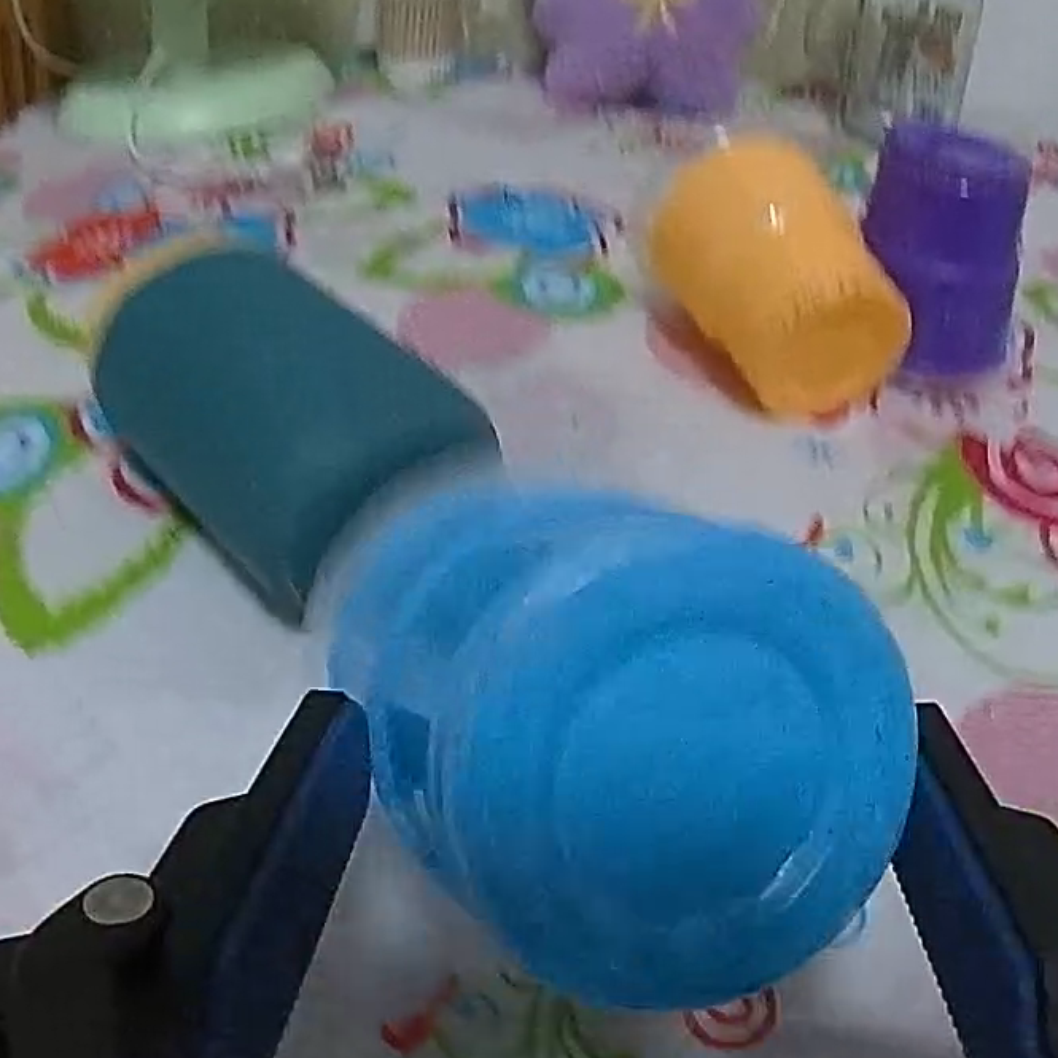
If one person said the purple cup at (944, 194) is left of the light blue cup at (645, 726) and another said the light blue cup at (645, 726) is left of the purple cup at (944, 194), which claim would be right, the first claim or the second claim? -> the second claim
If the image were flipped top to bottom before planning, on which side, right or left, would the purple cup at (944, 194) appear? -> right
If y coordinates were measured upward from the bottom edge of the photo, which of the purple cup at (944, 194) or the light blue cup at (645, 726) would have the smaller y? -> the light blue cup
